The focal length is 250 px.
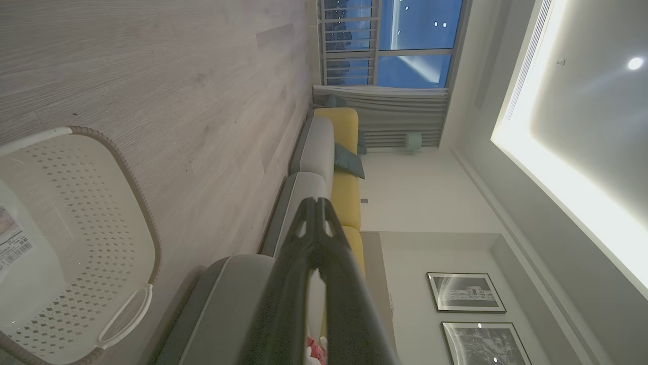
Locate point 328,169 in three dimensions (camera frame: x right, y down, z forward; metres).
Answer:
(0.068, -0.057, 2.331)

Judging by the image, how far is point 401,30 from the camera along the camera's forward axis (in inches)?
144.25

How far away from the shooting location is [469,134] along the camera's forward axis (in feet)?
12.895

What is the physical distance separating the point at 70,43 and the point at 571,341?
3035mm

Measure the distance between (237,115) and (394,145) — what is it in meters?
3.574

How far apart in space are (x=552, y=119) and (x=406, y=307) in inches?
105.63

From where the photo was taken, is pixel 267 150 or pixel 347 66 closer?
pixel 267 150

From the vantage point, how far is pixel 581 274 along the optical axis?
191.8cm

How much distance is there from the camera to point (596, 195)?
213.4cm

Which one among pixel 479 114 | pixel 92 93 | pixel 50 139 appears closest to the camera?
pixel 50 139

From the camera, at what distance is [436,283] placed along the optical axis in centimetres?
250.9

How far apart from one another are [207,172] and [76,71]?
19.97 inches

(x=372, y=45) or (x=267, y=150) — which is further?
(x=372, y=45)

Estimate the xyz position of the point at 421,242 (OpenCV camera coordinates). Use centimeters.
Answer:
(116.1, 78.0, 284.5)

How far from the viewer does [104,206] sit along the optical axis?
1.386 feet

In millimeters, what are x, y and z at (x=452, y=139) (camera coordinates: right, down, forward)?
(2273, -622, 4248)

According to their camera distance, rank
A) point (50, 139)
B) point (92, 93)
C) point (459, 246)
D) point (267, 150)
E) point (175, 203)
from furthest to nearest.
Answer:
1. point (459, 246)
2. point (267, 150)
3. point (175, 203)
4. point (92, 93)
5. point (50, 139)

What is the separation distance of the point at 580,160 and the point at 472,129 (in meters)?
1.603

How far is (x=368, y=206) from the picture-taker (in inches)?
123.77

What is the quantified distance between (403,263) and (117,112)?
2.817 m

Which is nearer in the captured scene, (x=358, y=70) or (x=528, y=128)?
(x=528, y=128)

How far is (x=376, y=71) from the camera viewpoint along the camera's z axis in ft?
13.118

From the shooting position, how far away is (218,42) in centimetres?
99.3
